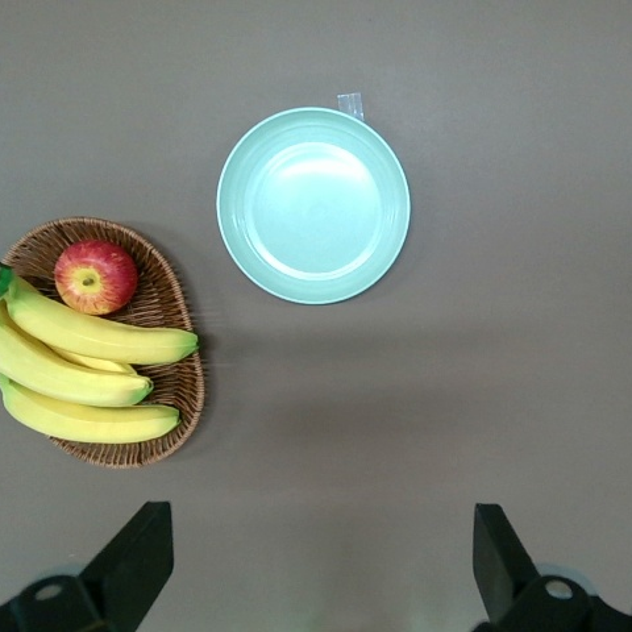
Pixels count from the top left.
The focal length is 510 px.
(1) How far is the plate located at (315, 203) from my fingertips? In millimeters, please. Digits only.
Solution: 417
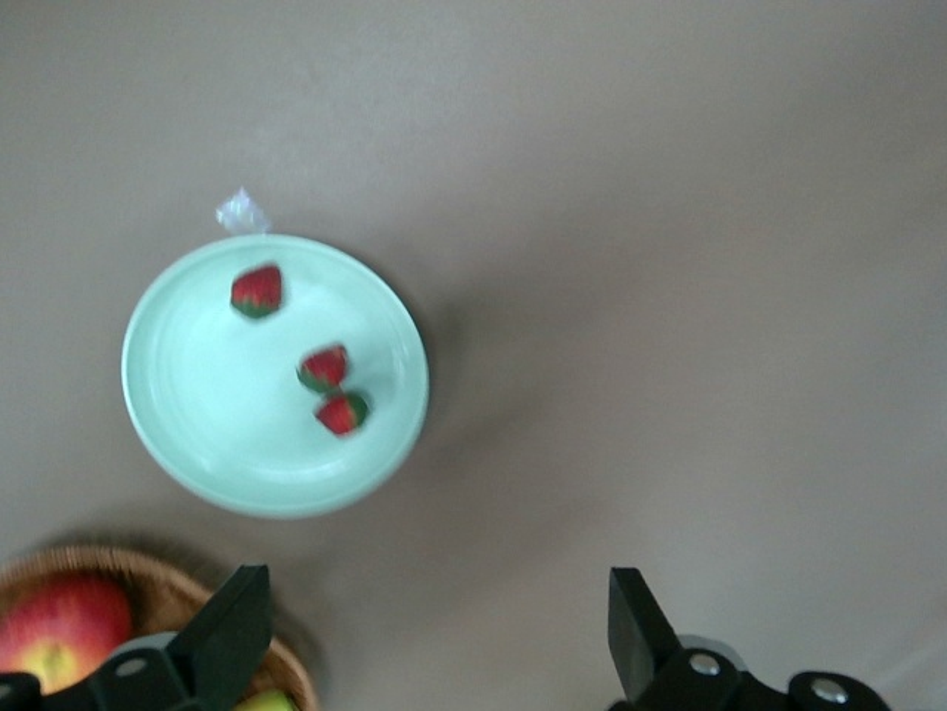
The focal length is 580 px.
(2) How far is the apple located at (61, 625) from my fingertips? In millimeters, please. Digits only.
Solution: 351
